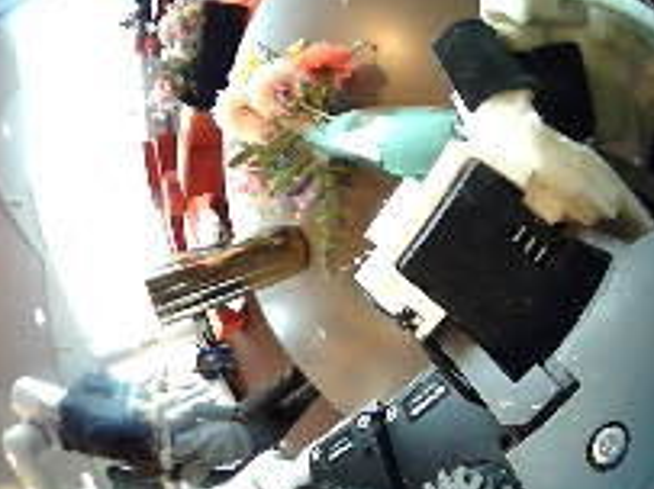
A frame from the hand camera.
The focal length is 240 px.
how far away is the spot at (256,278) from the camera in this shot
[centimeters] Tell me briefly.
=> The estimated depth of the spot at (256,278) from the camera is 38.3 cm.
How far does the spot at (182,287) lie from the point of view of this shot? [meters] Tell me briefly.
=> The spot at (182,287) sits 0.305 m from the camera.
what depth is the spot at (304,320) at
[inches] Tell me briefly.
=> The depth of the spot at (304,320) is 20.3 in.
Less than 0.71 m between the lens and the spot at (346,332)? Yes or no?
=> yes
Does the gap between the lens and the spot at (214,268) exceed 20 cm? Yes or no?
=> yes
